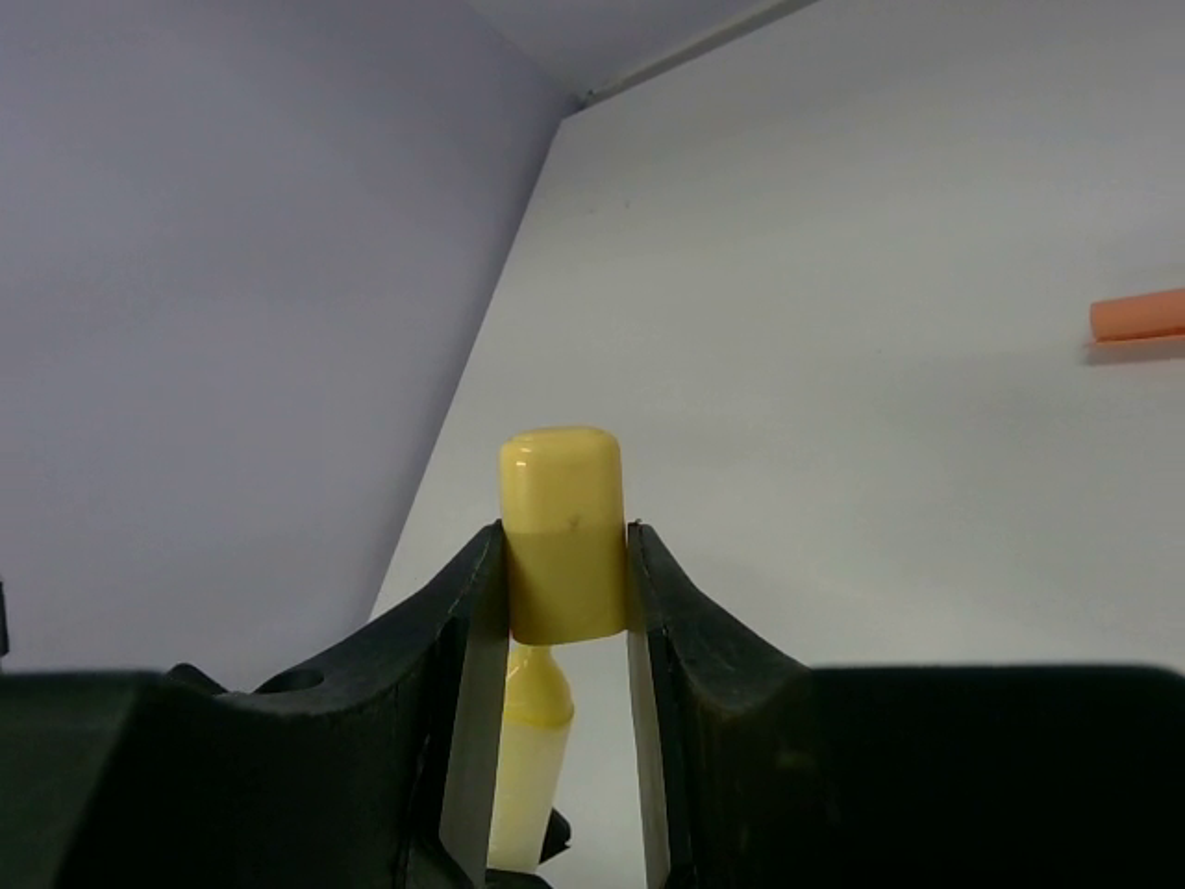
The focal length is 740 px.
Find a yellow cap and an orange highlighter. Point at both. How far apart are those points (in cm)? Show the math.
Yellow cap: pixel (561, 473), depth ~ 13.6 cm
Orange highlighter: pixel (1150, 315), depth ~ 26.1 cm
Gap across the image ~ 21.3 cm
Depth gap = 26.1 - 13.6 = 12.5 cm
Straight-line distance = sqrt(gap across the image**2 + depth gap**2) = sqrt(21.3**2 + 12.5**2) = 24.7 cm
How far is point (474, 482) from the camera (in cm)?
62.6
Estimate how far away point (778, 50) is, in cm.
52.6
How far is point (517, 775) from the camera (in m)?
0.163
